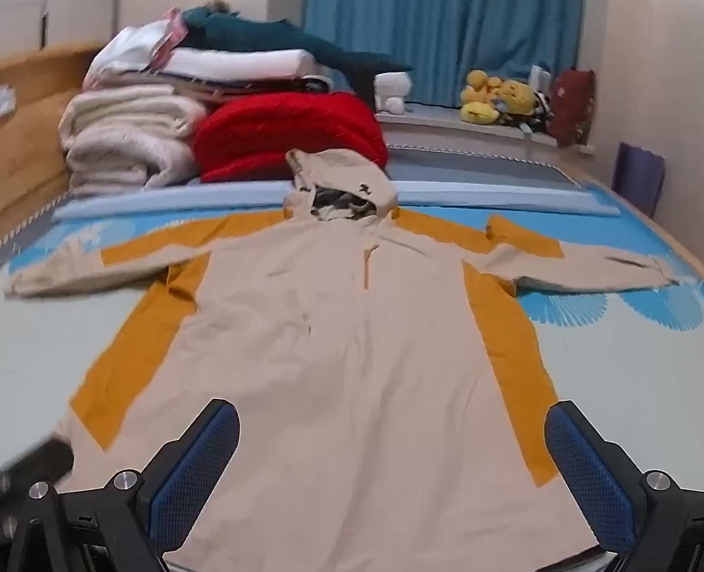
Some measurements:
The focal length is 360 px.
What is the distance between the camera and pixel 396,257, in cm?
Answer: 65.5
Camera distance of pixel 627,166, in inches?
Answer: 43.2
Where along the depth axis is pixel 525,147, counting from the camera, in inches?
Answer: 53.9
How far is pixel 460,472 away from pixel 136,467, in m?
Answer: 0.325
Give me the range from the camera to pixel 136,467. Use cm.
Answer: 29.0
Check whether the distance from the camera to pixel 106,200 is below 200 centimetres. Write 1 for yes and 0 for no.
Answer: 1
